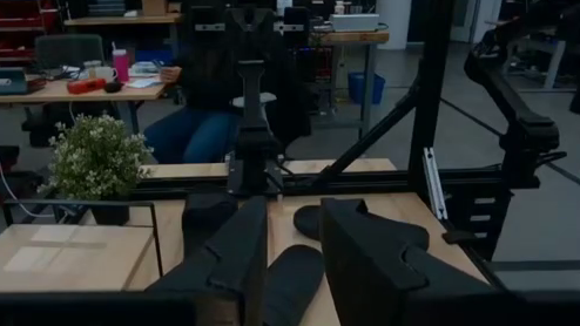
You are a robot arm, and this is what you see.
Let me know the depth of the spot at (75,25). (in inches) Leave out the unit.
140.8
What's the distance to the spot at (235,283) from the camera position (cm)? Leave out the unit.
6.0
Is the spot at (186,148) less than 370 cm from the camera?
yep
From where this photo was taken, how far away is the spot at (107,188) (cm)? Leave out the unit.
62.1
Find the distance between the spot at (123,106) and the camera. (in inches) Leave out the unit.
84.8
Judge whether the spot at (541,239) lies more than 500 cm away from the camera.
nope
